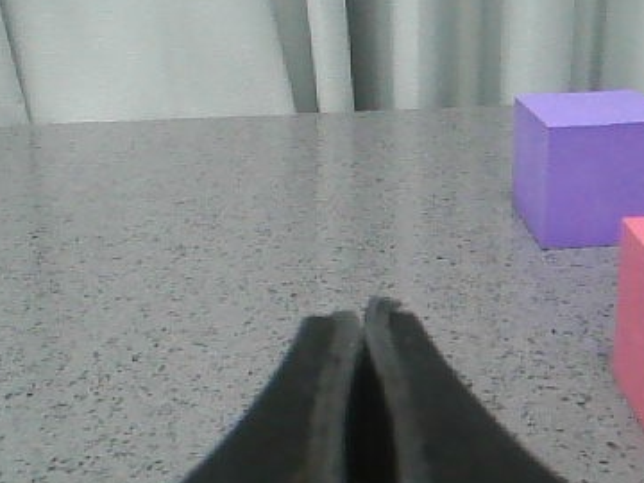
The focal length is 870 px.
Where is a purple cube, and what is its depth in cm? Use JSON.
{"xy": [596, 152], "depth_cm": 39.3}
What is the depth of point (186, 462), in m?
0.27
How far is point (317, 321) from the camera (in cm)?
10.9
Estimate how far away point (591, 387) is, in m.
0.30
